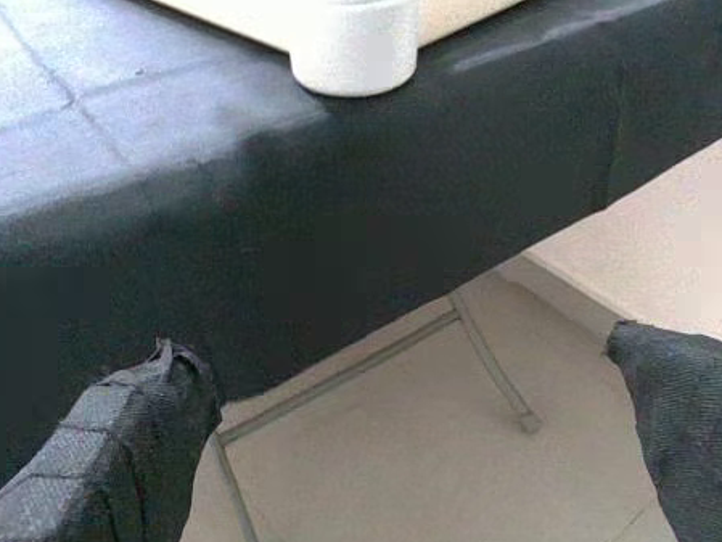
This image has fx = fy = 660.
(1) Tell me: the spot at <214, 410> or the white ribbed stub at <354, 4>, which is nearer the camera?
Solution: spot at <214, 410>
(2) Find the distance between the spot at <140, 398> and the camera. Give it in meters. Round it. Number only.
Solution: 0.08
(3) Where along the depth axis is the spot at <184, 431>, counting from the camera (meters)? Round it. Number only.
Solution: 0.09
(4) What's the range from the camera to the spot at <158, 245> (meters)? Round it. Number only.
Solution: 0.23
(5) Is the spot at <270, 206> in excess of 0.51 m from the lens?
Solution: no
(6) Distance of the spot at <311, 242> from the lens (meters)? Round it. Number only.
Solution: 0.27
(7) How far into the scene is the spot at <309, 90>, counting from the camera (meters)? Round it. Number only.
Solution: 0.27
